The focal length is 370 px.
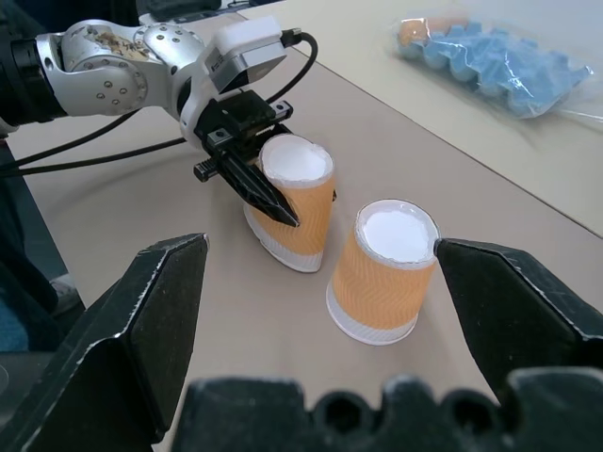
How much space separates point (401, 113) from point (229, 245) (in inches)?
11.11

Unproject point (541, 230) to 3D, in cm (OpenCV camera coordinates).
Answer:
(22.3, 0.7, 33.2)

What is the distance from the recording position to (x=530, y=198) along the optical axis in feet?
1.181

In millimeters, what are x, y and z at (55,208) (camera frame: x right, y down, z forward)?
(-211, -13, 325)

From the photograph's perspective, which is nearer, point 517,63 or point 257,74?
point 257,74

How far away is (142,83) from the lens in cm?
28.3

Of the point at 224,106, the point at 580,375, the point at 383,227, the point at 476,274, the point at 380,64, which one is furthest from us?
the point at 380,64

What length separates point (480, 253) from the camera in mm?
80

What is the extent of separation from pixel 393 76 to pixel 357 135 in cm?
15.7

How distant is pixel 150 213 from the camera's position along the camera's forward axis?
324mm

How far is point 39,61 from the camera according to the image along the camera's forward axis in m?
0.257

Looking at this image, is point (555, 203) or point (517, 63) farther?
point (517, 63)

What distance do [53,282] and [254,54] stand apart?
3.175ft

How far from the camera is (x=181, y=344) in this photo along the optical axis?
77 millimetres

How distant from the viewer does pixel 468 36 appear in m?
0.504

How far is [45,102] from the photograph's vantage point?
268mm

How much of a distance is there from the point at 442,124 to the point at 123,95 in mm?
344

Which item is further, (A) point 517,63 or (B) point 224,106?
(A) point 517,63

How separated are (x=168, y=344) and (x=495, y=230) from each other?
13.00 inches

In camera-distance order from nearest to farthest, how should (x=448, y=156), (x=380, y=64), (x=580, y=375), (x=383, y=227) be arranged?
(x=580, y=375) < (x=383, y=227) < (x=448, y=156) < (x=380, y=64)

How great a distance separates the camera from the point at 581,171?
389mm

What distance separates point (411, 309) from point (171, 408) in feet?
0.677

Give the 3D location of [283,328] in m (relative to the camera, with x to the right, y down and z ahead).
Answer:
(-0.008, 0.073, 0.259)
